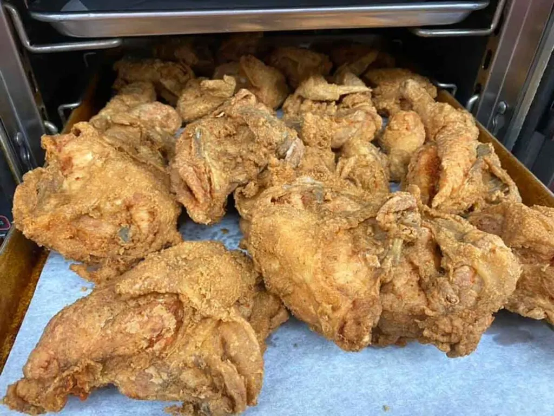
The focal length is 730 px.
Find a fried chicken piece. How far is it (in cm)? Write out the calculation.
Pixel: (377, 266)
Edges: (249, 230), (504, 301)
Span in the image = √((504 - 249)² + (301 - 230)²) = 265 px
Physical span ≈ 18.0 cm
Depth = focal length · physical span / span in the image = 730 · 18.0 / 265 = 49.6 cm
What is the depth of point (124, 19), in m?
0.596
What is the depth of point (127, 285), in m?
0.486
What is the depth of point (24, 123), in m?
0.649
